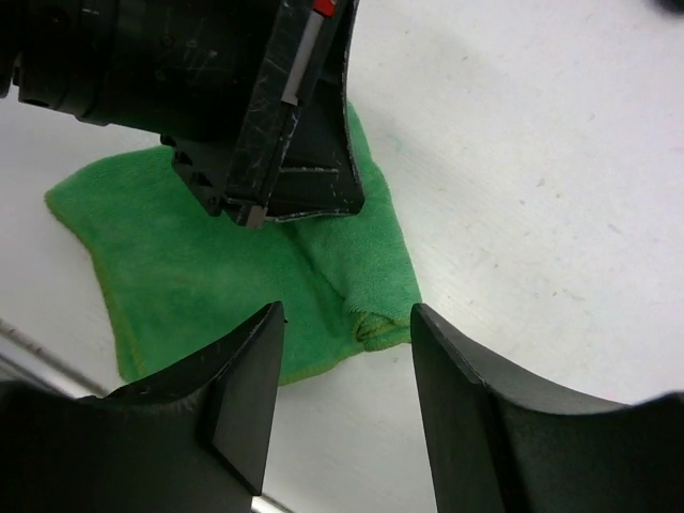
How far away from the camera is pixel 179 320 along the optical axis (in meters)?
0.24

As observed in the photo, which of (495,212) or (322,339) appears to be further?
(495,212)

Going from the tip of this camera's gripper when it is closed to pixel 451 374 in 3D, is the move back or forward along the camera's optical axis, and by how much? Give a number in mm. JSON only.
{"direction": "back", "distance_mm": 57}

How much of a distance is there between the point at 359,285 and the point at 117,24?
0.476ft

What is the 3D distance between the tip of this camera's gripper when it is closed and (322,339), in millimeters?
95

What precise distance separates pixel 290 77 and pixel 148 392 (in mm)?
104

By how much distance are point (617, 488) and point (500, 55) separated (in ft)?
1.03

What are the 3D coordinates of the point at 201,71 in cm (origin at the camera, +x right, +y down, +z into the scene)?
(-4.5, -5.7, 12.5)

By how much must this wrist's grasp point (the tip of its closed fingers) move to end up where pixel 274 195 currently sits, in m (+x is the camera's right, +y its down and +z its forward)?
(-0.032, -0.048, 0.035)

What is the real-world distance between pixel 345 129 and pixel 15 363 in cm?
22.8

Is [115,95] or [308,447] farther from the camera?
[308,447]

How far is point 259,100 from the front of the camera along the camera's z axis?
13.0cm

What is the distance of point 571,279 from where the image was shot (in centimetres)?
28.8

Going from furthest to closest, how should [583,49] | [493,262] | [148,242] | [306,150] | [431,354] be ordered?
[583,49] → [493,262] → [148,242] → [306,150] → [431,354]

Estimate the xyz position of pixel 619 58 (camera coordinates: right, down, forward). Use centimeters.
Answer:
(19.9, -15.2, 30.7)

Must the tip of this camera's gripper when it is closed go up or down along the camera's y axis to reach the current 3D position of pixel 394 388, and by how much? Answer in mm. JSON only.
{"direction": "down", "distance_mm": 61}

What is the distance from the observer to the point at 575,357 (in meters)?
0.28

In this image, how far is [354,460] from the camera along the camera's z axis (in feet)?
0.85

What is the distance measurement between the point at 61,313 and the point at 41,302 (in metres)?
0.01

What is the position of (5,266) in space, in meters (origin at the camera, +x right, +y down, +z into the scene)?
(-0.200, 0.002, 0.241)

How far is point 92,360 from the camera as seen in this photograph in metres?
0.24

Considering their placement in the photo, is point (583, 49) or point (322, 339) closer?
point (322, 339)

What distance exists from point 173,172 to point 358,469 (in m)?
0.21

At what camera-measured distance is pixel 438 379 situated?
0.10 metres

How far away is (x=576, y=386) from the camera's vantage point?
282mm

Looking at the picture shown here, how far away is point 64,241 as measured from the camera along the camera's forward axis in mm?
246

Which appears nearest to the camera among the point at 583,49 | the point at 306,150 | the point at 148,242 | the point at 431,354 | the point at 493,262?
the point at 431,354
